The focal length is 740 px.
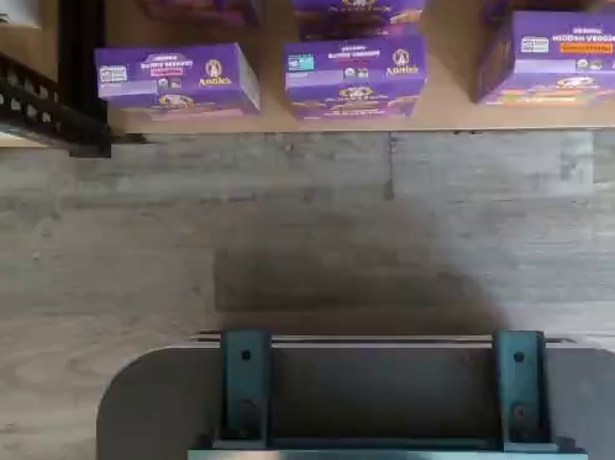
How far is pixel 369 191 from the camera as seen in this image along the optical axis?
39.93 inches

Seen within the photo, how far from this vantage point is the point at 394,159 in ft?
3.320

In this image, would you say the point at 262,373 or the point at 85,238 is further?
the point at 85,238

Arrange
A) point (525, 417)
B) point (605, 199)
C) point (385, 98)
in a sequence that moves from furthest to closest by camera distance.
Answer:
point (605, 199) > point (385, 98) > point (525, 417)

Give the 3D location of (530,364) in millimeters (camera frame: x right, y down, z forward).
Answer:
(194, 117, 643)

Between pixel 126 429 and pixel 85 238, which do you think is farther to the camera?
pixel 85 238

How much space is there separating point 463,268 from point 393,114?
0.787 ft

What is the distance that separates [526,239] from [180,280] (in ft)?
1.560

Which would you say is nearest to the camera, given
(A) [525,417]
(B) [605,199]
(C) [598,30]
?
(A) [525,417]

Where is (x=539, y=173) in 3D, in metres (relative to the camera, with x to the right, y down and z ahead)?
(0.313, -0.077, 0.999)

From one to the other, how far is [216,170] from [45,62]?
0.253 metres

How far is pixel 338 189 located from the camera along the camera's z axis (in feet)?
3.337

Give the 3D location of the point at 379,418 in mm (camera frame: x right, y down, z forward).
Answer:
(66, 173, 680)

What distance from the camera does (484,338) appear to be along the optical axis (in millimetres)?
743

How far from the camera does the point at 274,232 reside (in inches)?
40.26

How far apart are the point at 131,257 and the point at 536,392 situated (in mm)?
601

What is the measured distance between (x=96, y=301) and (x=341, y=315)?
0.338 meters

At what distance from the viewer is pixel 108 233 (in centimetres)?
103.7

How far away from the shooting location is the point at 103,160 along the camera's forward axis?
103.8 centimetres

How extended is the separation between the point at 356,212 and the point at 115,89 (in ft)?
1.282

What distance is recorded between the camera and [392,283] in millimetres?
1012

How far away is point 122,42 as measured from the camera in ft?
3.180

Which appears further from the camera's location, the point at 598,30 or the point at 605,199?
the point at 605,199
